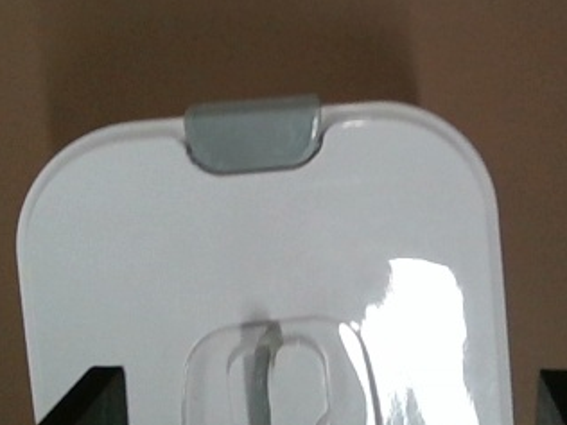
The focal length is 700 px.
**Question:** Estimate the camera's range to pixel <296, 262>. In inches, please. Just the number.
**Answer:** 13.9

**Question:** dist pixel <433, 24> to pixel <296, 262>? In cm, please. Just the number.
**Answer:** 22.4

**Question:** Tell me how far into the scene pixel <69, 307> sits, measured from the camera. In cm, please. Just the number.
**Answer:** 36.5

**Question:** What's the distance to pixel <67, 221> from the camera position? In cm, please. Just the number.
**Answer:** 35.5

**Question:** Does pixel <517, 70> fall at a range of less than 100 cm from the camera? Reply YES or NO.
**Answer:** YES.

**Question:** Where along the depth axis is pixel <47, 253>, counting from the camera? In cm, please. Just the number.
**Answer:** 35.9

